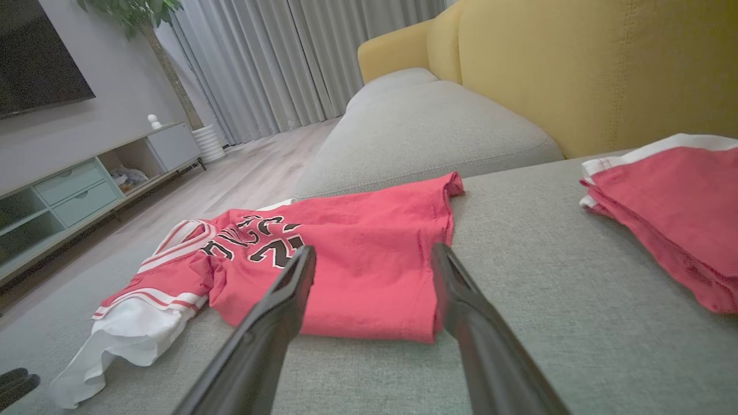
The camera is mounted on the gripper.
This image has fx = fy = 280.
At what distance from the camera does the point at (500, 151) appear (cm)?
51.1 cm

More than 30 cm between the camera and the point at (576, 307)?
no

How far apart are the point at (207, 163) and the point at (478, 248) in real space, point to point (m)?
3.517 m

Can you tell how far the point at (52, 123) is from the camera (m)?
1.854 m

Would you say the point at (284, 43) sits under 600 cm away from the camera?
yes

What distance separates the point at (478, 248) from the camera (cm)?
22.9 cm

